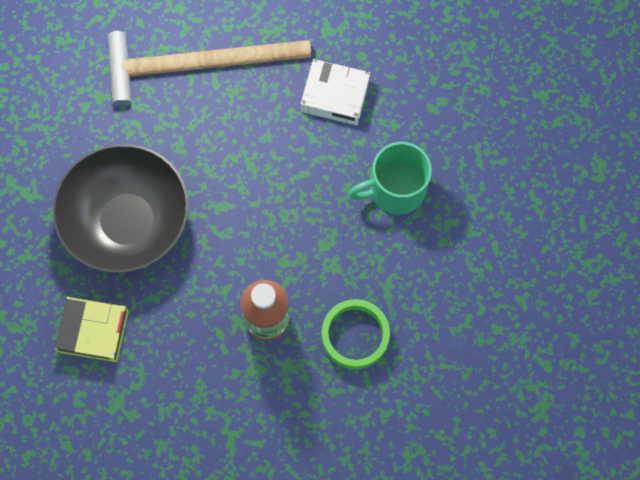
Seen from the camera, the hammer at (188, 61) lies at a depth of 165 centimetres.
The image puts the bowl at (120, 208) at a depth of 161 centimetres.
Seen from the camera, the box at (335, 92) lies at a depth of 163 centimetres.
